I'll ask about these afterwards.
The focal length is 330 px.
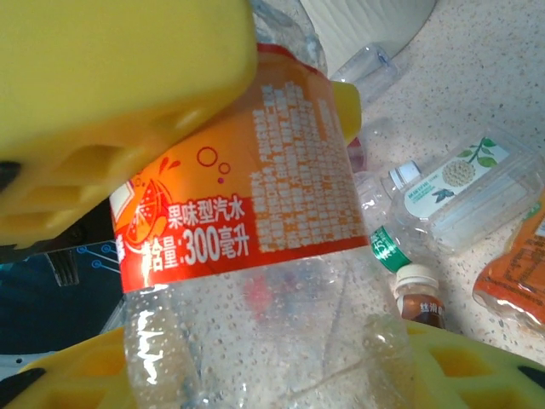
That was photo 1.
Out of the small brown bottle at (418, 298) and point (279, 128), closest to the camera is point (279, 128).
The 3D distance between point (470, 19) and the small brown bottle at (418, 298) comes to 33.9 cm.
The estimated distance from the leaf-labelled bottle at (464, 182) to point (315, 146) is 21.6 cm.
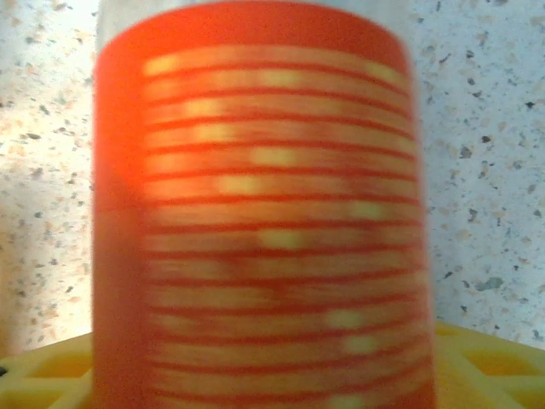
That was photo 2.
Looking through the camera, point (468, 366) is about 6.2 cm away.
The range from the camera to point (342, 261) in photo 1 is 6.5 cm.
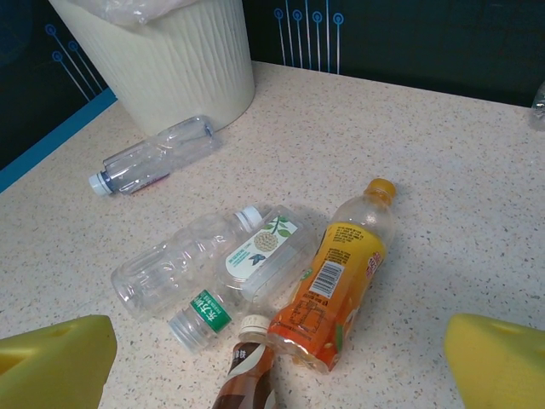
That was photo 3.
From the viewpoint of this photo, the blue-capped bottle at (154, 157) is 46.1 cm away.
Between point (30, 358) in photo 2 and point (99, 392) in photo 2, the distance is 2.3 cm.
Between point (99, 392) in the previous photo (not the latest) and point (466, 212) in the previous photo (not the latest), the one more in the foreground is point (99, 392) in the previous photo (not the latest).
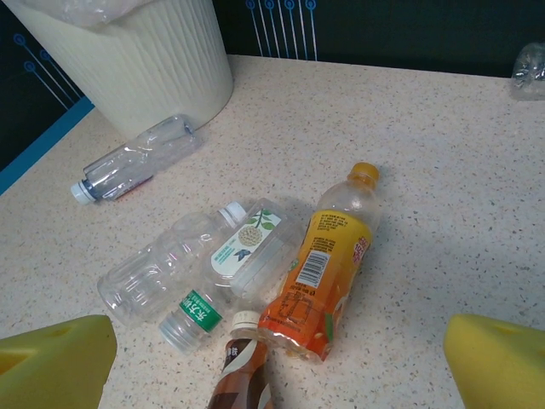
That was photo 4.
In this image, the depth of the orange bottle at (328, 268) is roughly 28.0 cm.
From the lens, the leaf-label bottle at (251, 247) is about 31.0 cm away.
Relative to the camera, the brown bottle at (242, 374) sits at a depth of 26.1 cm.
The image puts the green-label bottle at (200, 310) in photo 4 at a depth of 29.7 cm.
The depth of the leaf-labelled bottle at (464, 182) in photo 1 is 24.0 cm.
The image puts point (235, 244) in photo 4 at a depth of 31.4 cm.
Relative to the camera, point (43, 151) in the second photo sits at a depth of 10.3 cm.
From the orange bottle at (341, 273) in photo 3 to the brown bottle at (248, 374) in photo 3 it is 11.3 cm.
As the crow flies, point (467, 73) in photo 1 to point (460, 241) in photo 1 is 20.6 cm.
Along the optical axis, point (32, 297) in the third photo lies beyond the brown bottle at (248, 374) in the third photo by 12.9 cm.
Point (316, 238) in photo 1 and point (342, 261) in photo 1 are 0.7 cm apart.
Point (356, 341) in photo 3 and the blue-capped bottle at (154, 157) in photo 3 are 34.6 cm apart.
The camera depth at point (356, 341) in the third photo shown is 30.7 cm.
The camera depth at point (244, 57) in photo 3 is 50.4 cm.
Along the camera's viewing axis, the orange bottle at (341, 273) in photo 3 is 28.7 cm out.
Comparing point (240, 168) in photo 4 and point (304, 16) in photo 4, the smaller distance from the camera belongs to point (240, 168) in photo 4.
